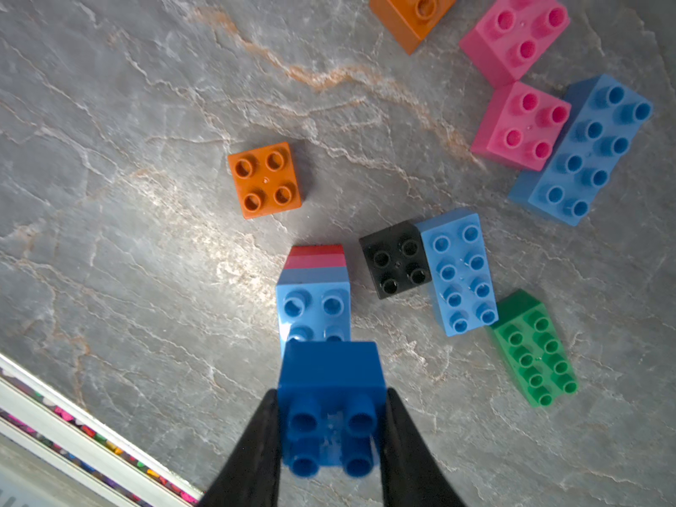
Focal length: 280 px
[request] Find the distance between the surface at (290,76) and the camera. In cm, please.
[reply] Its depth is about 14.8 centimetres.
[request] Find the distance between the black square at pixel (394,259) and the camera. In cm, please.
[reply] Its depth is about 15.9 centimetres.
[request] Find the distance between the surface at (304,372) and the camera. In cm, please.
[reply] Its depth is about 8.7 centimetres.
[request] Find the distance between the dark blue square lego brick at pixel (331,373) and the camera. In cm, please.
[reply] Its depth is about 8.7 centimetres.
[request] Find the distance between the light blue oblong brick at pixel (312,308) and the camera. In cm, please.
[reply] Its depth is about 12.2 centimetres.
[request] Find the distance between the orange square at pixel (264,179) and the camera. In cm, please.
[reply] Its depth is about 14.2 centimetres.
